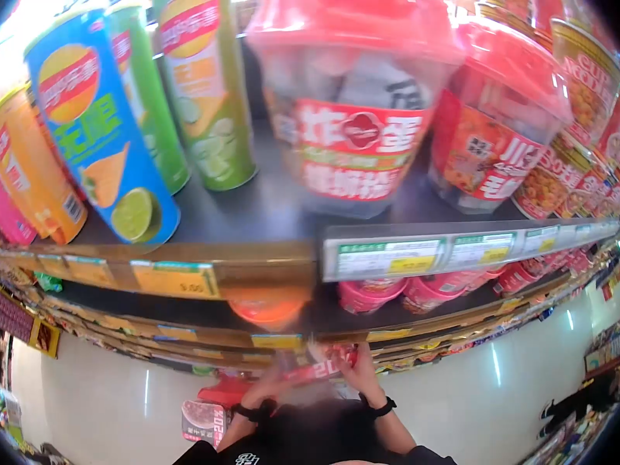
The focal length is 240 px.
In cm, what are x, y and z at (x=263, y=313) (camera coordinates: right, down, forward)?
(-5.8, 10.4, 28.8)

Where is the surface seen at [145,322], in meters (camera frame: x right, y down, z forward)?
(-0.333, 0.187, 0.375)

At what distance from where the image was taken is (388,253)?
0.547 ft

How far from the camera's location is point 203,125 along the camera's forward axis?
0.169 m

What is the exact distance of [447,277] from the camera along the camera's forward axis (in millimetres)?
281

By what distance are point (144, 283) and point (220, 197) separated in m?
0.120

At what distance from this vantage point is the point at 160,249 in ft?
0.614

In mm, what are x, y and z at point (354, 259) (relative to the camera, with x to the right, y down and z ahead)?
(32, 19, 168)

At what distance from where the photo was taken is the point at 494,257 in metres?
0.181

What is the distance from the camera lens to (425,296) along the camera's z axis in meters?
0.339

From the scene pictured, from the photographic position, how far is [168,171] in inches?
8.07

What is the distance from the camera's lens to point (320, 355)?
469 mm

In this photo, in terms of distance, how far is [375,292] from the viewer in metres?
0.319
